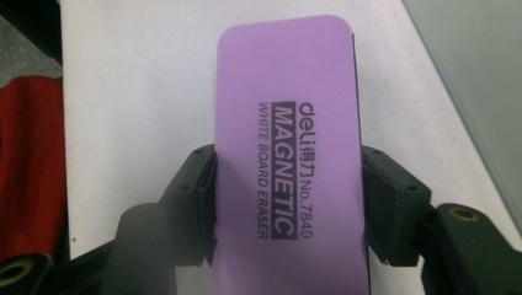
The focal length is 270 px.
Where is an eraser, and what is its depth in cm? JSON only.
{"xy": [291, 248], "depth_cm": 7.6}
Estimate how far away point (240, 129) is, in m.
0.085
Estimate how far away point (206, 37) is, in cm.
14.5
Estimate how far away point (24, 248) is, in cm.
22.4
